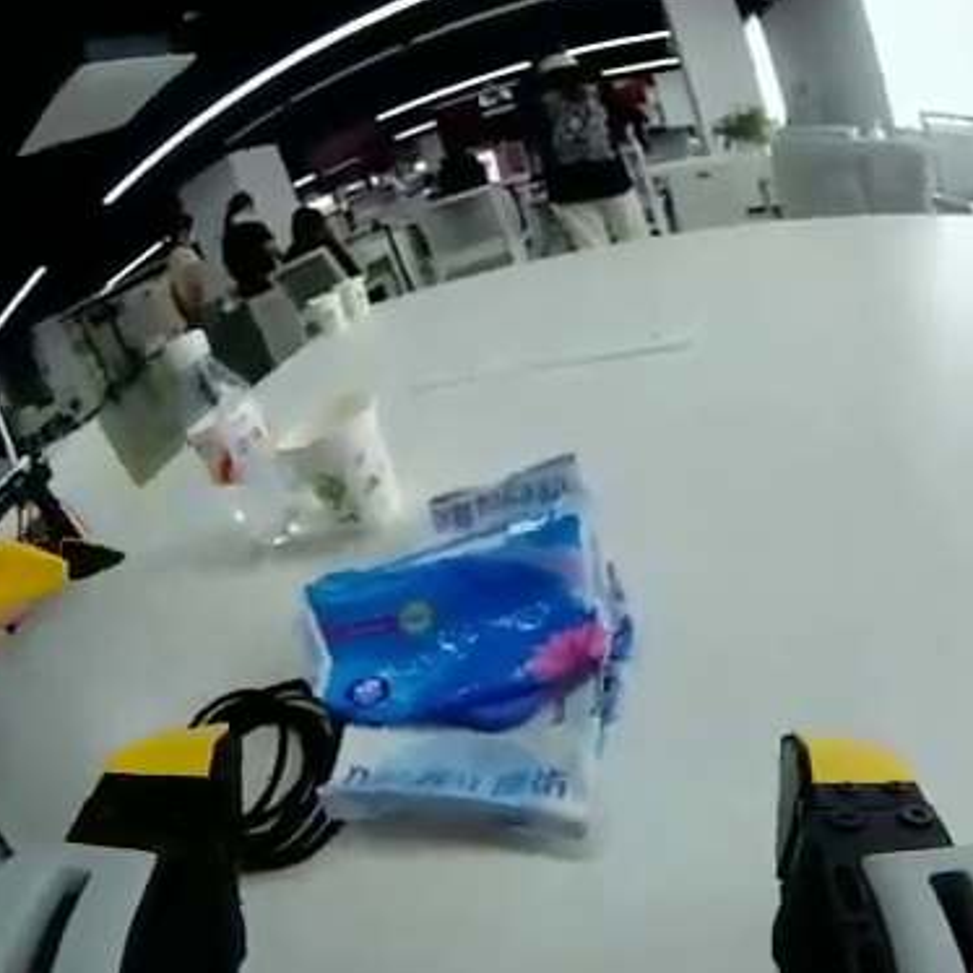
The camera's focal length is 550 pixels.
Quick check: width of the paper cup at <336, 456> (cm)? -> ~6.4 centimeters
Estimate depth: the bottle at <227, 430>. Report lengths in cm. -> ~35.5 centimeters
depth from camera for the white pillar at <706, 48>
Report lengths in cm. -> ~367.6 centimeters
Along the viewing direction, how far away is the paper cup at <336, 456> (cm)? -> ~34.1 centimeters
